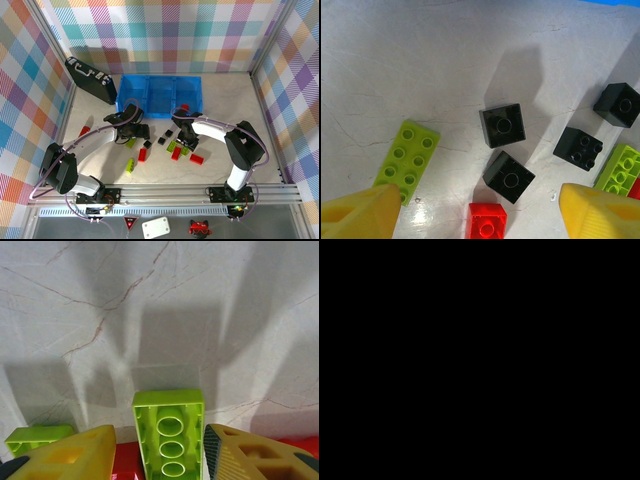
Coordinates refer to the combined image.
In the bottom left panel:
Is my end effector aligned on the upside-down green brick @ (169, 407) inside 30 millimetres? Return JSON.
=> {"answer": true}
